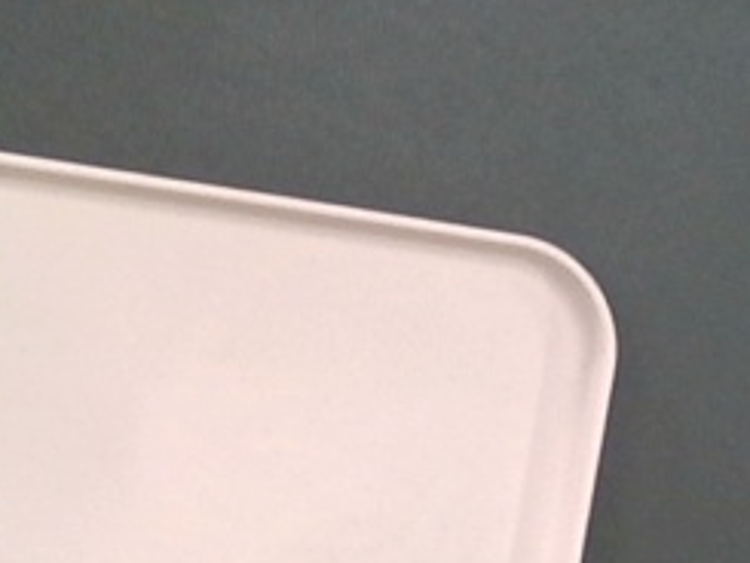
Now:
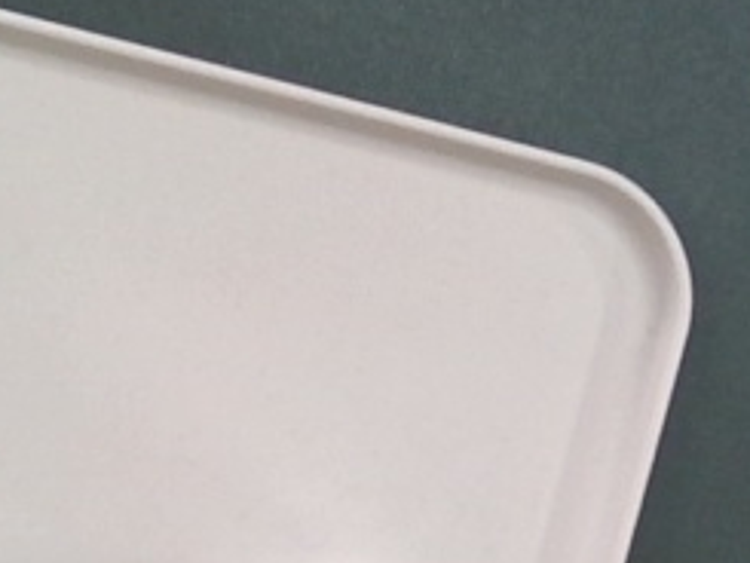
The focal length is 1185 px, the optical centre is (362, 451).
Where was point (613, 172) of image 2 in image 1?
[541, 242]
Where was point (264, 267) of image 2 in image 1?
[262, 344]
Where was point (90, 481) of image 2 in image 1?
[134, 534]
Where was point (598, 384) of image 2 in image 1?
[545, 412]
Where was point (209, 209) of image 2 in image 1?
[211, 301]
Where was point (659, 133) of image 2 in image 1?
[577, 201]
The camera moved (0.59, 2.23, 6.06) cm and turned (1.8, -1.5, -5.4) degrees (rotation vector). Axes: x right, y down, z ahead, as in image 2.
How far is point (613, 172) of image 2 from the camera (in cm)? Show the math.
Match in image 1: (541, 242)
Lens distortion: small
Without the rotation = (541, 242) rotated by (-1.8, 1.5, 5.4) degrees = (589, 298)
Shift in y = 298 - 172 = 126 px
Pixels from centre = 298 - 451 = -153 px
Depth = (focal length · move down - pixels from centre · move ahead) / shift = (1185 · 2.23 - (-153) · 6.06) / 126 = (2642.55 - (-927.18)) / 126 = 3569.73 / 126 = 28.3 cm
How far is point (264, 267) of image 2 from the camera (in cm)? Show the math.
Match in image 1: (262, 344)
Lens distortion: small
Without the rotation = (262, 344) rotated by (-1.8, 1.5, 5.4) degrees = (302, 374)
Shift in y = 374 - 267 = 107 px
Pixels from centre = 374 - 451 = -77 px
Depth = (focal length · move down - pixels from centre · move ahead) / shift = (1185 · 2.23 - (-77) · 6.06) / 107 = (2642.55 - (-466.62)) / 107 = 3109.17 / 107 = 29.1 cm
